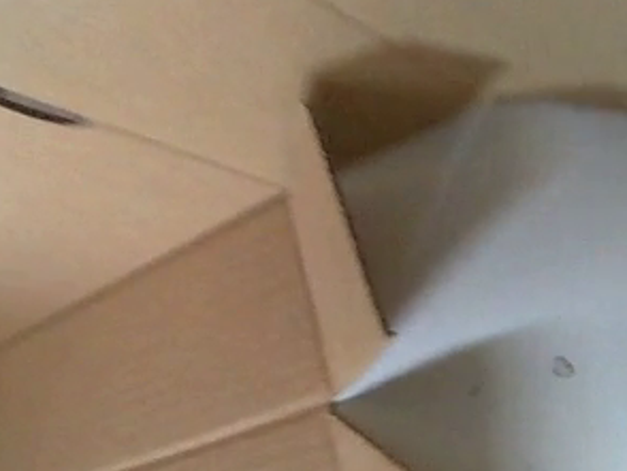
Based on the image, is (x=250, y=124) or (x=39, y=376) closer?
(x=250, y=124)

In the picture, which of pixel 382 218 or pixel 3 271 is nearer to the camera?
pixel 382 218

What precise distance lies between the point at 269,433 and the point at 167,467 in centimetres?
3.6

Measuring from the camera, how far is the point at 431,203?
0.558 feet

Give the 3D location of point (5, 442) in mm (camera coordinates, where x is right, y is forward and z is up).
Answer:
(-94, 254, -63)

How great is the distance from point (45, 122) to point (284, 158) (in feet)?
0.163

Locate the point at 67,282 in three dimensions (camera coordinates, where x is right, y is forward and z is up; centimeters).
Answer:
(-6.5, 22.3, -1.3)

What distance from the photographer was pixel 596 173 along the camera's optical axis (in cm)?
14.9

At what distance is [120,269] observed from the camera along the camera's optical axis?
22.1 cm

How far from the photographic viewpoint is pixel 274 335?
0.192 m

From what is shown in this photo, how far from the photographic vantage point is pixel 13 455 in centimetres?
25.2

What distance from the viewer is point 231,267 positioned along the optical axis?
7.97 inches

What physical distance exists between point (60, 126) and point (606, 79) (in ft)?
0.317

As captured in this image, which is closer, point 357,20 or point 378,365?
point 357,20

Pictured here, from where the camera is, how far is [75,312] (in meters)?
0.238

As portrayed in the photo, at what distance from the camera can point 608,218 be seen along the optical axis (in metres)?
0.147

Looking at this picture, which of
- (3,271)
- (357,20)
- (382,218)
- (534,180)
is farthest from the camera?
(3,271)

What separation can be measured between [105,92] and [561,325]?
9.0cm

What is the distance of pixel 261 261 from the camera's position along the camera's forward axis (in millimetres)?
197

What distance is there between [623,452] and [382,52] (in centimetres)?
8.0

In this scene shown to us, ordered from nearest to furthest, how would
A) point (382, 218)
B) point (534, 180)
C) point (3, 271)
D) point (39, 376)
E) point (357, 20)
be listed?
1. point (357, 20)
2. point (534, 180)
3. point (382, 218)
4. point (3, 271)
5. point (39, 376)

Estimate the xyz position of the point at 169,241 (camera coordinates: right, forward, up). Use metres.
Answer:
(-0.036, 0.210, -0.002)

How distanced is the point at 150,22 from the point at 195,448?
0.113 meters
